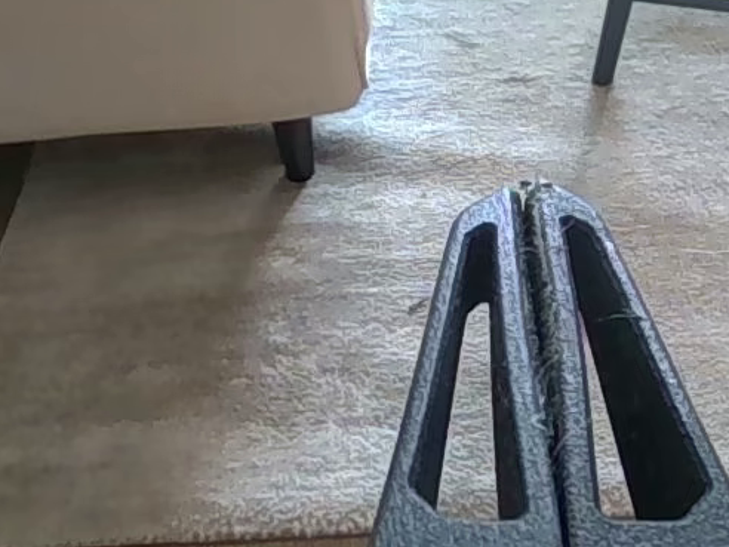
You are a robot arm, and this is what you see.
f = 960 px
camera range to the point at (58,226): 1.11 m
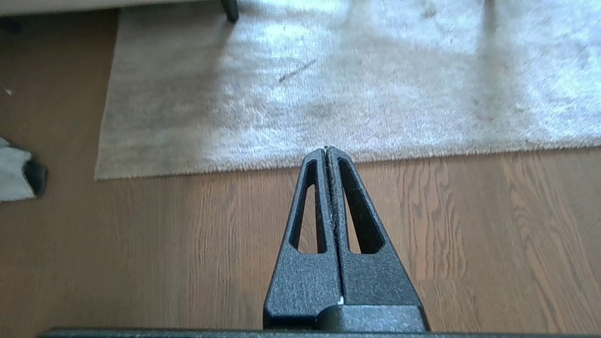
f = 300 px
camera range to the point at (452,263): 0.63 m
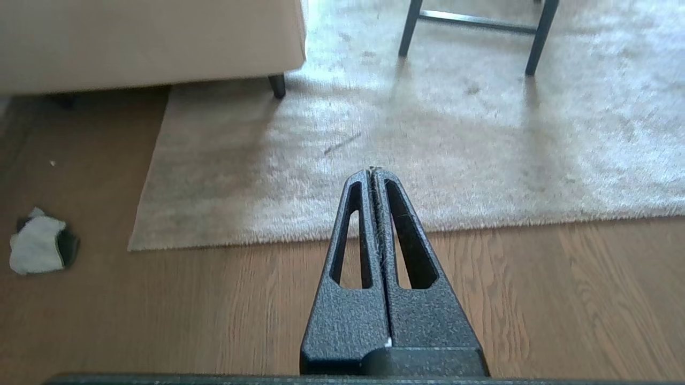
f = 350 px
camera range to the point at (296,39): 0.77 m
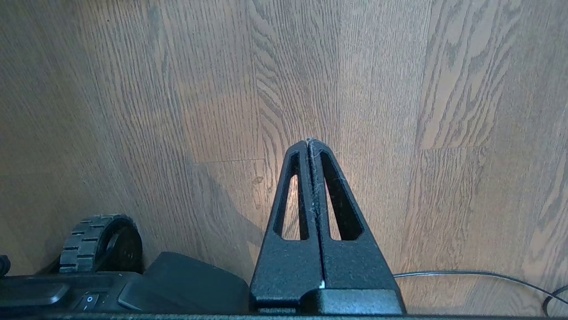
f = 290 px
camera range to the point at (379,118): 0.45 m
